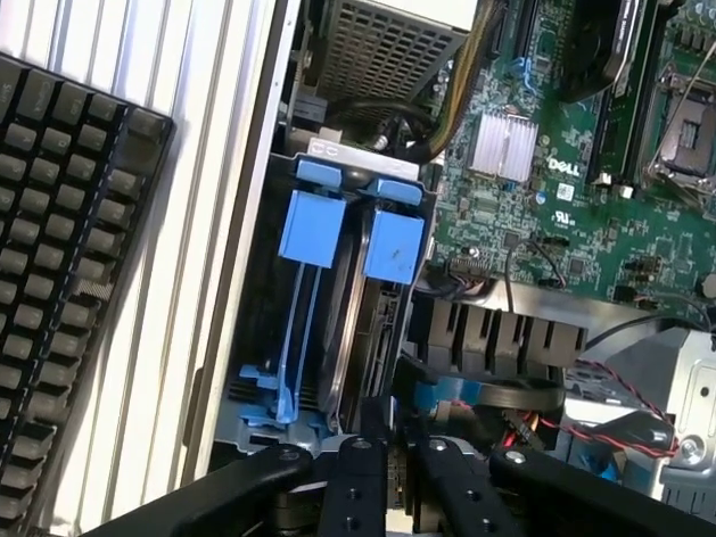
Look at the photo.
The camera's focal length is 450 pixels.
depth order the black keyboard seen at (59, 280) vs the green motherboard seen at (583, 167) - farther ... the green motherboard
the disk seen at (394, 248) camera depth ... 17.9 centimetres
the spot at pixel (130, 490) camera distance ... 31.9 centimetres
